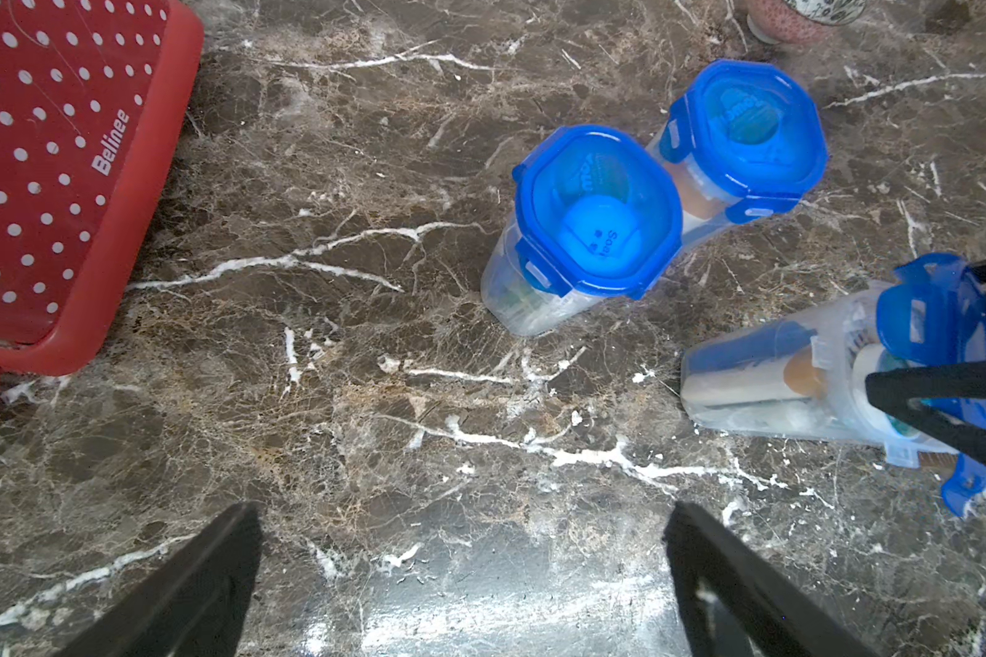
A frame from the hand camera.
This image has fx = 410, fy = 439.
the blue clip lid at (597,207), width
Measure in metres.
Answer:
about 0.086 metres
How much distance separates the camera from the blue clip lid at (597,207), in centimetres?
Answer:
about 20.2 centimetres
